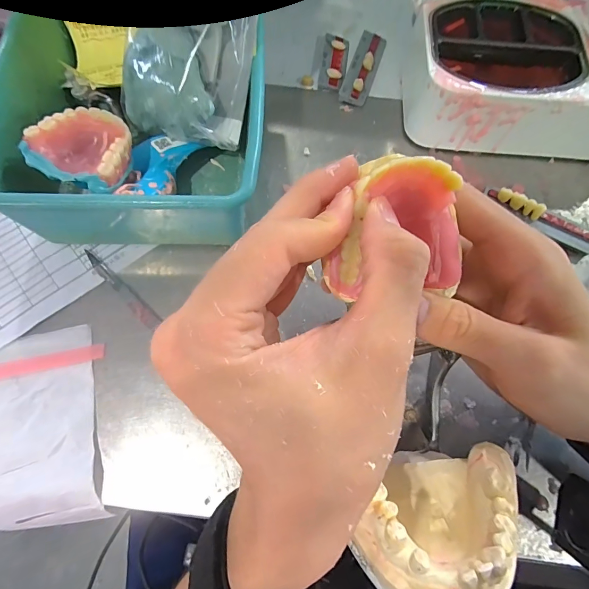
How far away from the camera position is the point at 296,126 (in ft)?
0.967

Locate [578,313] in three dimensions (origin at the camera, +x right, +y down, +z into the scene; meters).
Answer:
(0.109, 0.007, 0.136)

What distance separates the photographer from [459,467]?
0.543 ft

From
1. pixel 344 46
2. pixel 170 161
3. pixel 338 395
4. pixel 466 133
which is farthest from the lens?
pixel 344 46

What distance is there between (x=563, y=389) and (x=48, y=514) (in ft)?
0.872

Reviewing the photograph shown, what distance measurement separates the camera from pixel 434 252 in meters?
0.148

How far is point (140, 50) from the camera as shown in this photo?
215 millimetres

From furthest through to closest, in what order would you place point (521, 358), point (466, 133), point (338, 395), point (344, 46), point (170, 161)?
point (344, 46) > point (466, 133) > point (170, 161) > point (521, 358) > point (338, 395)

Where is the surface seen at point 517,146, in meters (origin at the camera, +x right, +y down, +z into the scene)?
(0.173, -0.114, 0.276)

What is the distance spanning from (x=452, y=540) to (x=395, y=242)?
0.122 metres

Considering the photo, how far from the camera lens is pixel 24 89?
0.234 m

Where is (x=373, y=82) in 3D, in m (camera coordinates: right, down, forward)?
(0.070, -0.188, 0.316)

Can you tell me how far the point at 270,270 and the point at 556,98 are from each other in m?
0.257

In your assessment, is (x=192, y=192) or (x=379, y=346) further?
(x=192, y=192)

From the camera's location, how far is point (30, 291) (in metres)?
0.235

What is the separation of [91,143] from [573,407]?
28.5 cm

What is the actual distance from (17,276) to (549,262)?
0.994 feet

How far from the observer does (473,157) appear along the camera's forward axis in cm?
28.7

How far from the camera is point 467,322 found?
14.2 cm

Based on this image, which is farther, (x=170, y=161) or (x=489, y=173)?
(x=489, y=173)

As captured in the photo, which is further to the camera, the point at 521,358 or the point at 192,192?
the point at 192,192

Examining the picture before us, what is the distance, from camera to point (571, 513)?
5.74 inches

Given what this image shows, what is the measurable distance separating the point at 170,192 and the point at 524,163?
0.905 ft
